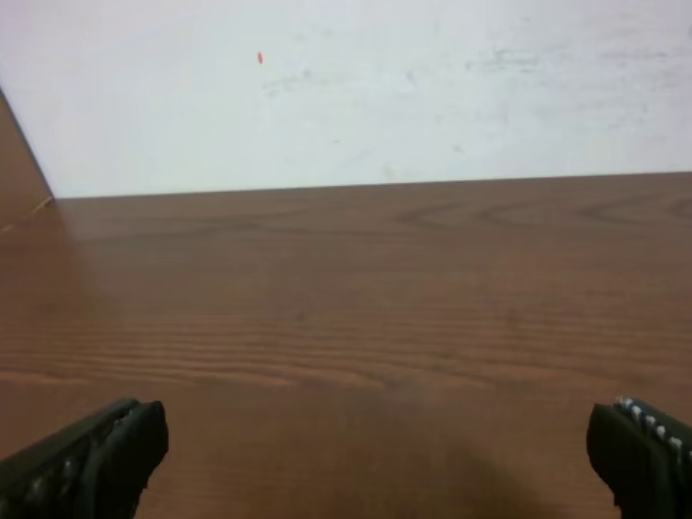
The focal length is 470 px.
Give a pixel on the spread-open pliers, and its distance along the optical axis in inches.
I don't see the spread-open pliers anywhere in the frame.
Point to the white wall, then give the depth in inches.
(421, 87), 21.6 in
